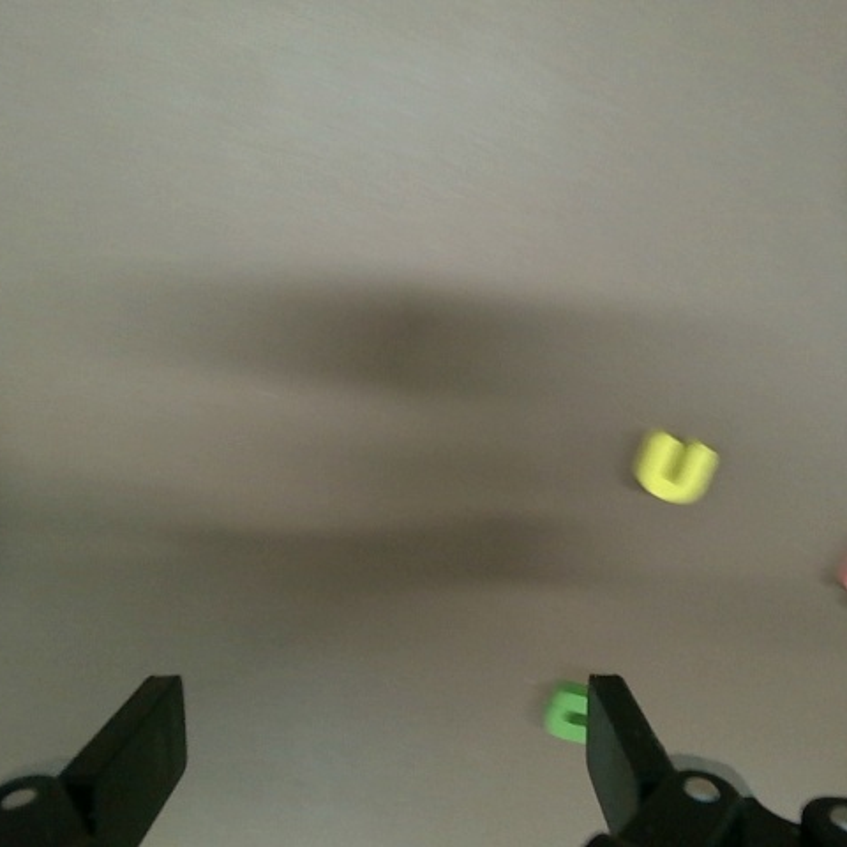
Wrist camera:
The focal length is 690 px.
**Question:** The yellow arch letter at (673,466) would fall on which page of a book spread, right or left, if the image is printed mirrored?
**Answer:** Left

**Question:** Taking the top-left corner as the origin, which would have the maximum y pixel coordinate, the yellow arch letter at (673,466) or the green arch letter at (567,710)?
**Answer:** The green arch letter

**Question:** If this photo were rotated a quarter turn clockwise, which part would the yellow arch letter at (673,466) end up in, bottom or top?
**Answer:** Bottom

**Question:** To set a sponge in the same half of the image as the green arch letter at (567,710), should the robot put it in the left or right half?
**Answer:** Right

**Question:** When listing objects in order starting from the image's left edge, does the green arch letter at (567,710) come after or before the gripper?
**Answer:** After

